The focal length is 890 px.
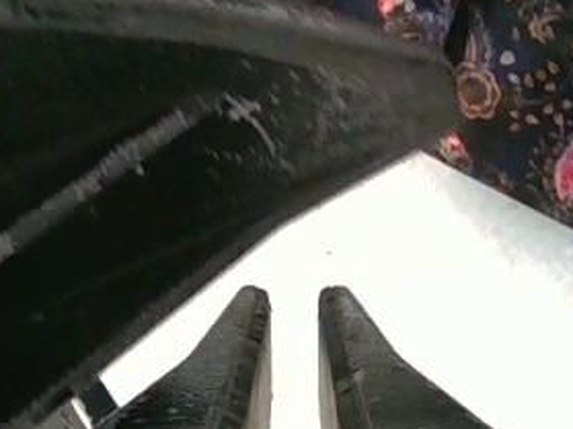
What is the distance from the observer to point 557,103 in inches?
5.26

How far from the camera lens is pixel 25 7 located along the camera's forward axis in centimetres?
8.0

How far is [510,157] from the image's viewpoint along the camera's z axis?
14.3cm

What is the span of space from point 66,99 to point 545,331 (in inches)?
3.96

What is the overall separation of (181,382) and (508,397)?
0.292 feet

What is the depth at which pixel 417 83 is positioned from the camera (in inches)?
4.44

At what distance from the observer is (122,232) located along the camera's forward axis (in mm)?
109

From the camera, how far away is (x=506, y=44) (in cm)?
13.7

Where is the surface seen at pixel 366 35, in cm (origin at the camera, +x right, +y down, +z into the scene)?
(1.0, -2.2, 10.6)

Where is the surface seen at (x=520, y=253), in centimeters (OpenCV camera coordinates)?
(4.2, 0.7, 15.7)

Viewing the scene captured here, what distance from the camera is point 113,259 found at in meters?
0.110

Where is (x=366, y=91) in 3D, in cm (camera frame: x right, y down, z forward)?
(1.0, -1.5, 11.0)

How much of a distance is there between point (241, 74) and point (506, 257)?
0.253ft

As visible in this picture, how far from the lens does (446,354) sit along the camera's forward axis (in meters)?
0.176

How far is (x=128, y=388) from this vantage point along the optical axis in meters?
0.262
